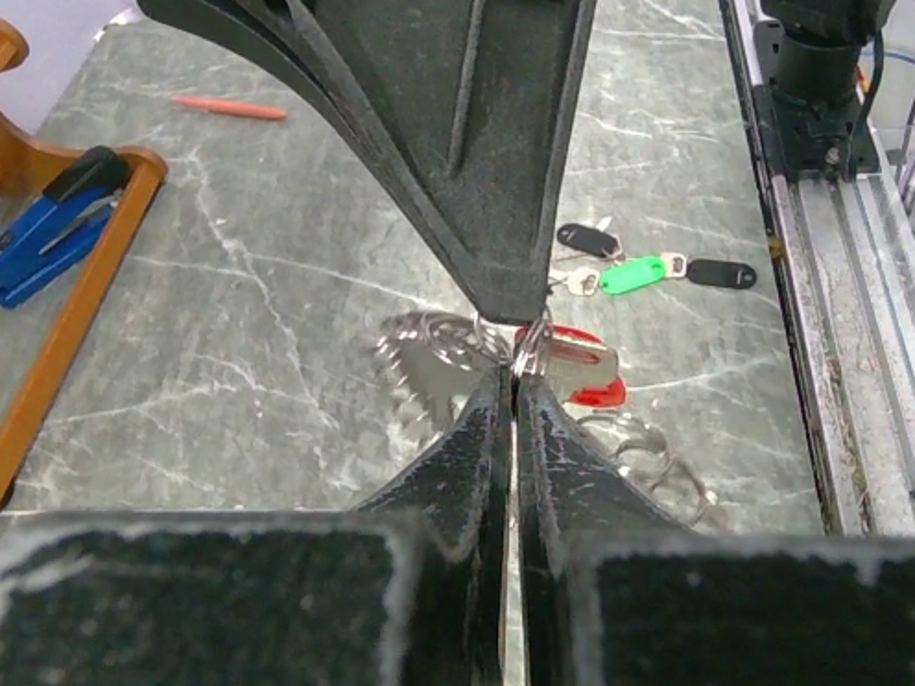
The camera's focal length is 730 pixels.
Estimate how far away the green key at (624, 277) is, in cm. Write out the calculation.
Physical span ≈ 4.9 cm
Edges: (602, 285), (665, 264)
Span in the image = √((665 - 602)² + (285 - 264)²) = 66 px
Distance from the camera = focal length · physical span / span in the image = 730 · 4.9 / 66 = 54.2 cm
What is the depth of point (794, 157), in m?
0.56
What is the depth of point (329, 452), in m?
0.48
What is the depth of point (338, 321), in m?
0.54
